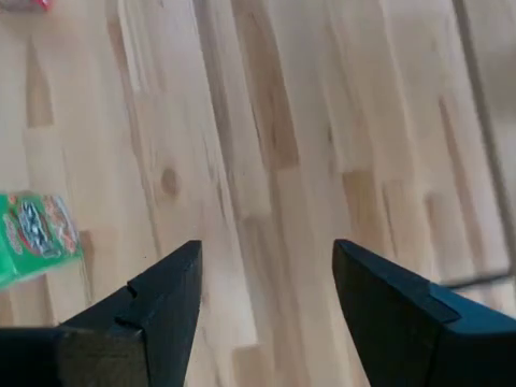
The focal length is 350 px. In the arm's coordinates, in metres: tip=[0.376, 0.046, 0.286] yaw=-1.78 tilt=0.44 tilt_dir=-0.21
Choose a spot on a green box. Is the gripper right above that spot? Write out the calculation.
Green box: pixel (11, 239)
Spot straight below the gripper: (248, 231)
Offset right in the image ≈ -0.200 m
Offset up in the image ≈ -0.005 m
Image right, in the arm's axes = (cos(yaw), sin(yaw)) = (cos(-1.78), sin(-1.78)) = (-0.208, -0.978)
Image up, in the arm's axes = (-sin(yaw), cos(yaw)) = (0.978, -0.208)
Move = offset right × image right + offset up × image up = -0.200 × (-0.208, -0.978) + (-0.005) × (0.978, -0.208) = (0.037, 0.197) m
Goal = tip + move = (0.376, 0.046) + (0.037, 0.197) = (0.413, 0.243) m
Distance to move = √(0.037² + 0.197²) = 0.200 m
Lined up (within 0.02 m)? 0.200 ≥ 0.02, so no
